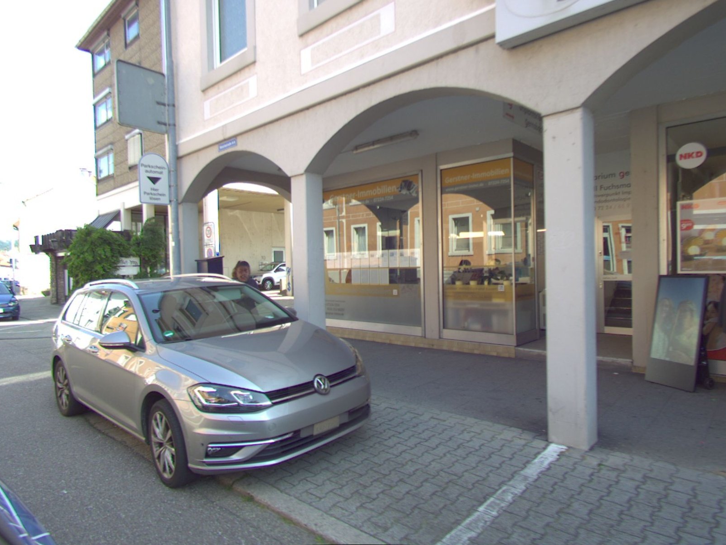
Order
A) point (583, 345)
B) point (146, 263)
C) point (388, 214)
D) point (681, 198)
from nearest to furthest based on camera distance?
point (681, 198) < point (583, 345) < point (388, 214) < point (146, 263)

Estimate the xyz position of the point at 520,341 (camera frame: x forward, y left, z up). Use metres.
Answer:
(6.98, -2.42, -1.03)

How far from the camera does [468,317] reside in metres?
7.79

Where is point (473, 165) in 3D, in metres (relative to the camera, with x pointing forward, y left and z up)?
(7.46, -1.83, 1.72)

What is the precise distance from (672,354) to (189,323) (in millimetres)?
5525

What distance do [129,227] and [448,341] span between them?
21.7 metres

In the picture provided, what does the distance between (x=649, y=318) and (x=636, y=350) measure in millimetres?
1265

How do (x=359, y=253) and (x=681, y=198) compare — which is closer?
(x=681, y=198)

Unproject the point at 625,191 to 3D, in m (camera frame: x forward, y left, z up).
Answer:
(7.93, -4.59, 1.38)

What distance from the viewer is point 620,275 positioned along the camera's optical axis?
9709 mm

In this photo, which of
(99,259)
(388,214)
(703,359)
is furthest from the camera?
(99,259)

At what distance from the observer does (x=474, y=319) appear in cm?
770

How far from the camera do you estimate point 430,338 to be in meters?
8.03

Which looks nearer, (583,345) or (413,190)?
(583,345)

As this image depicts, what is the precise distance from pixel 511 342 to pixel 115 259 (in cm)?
1941

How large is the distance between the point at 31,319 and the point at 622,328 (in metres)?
21.5

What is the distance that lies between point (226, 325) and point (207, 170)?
130 inches

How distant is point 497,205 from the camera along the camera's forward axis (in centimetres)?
998

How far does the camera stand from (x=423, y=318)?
26.5ft

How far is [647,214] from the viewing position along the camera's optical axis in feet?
25.2

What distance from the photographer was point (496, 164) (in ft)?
23.7

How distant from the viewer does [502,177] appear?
23.4ft
